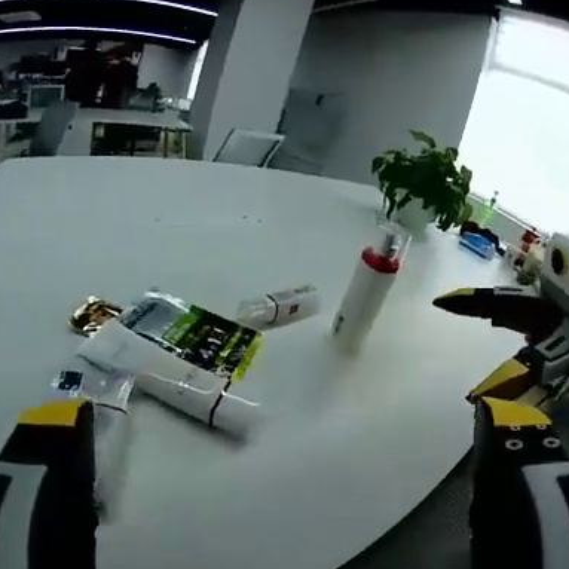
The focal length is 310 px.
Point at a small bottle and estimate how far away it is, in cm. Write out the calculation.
Position in the image: (379, 263)
Edges: (352, 279), (386, 294)
Apparent span = √((386 − 352)² + (294 − 279)²) = 37 px
True span ≈ 4.3 cm
Depth = focal length × true span ÷ apparent span = 310 × 4.3 ÷ 37 = 36.0 cm
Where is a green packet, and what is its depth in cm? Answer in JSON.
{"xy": [211, 342], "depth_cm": 33.5}
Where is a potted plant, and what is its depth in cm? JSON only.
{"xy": [425, 186], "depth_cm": 91.8}
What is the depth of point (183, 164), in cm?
105.2
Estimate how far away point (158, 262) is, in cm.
45.5
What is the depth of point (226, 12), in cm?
232.2
